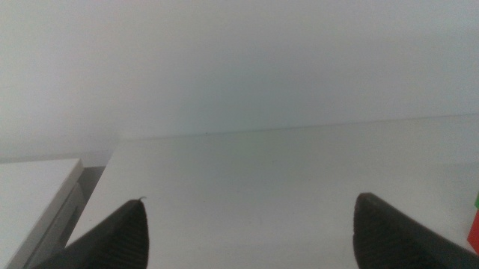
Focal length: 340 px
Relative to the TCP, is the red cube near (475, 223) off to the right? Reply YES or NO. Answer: YES
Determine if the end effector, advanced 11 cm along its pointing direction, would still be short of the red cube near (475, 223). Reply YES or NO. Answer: YES
